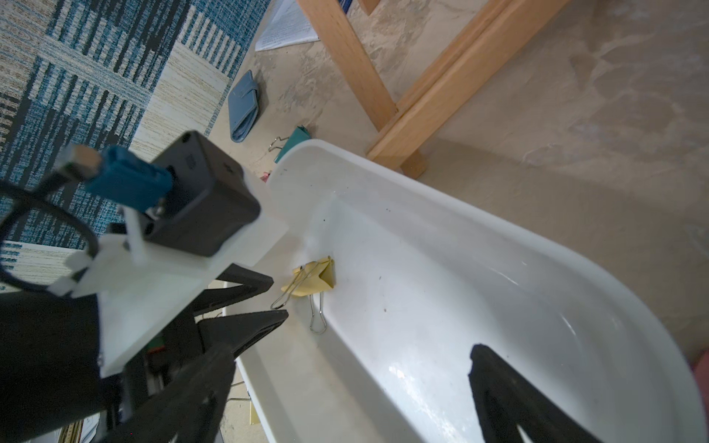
Input: What's the z-distance of pixel (277, 373) from the camera?
Output: In camera coordinates, pixel (277, 373) has a depth of 18.5 cm.
Input: is the camera less than 20 cm away from pixel (63, 143)
Output: No
Input: Pixel (316, 166) closer than pixel (586, 83)?
Output: No
Input: I need to know which of pixel (517, 78) and pixel (175, 254) is farther from the camera.
Output: As for pixel (517, 78) and pixel (175, 254), the farther away is pixel (517, 78).
Input: How far is pixel (85, 56) from where the picture was taken?
Output: From where the picture was taken, pixel (85, 56) is about 43.5 cm away.
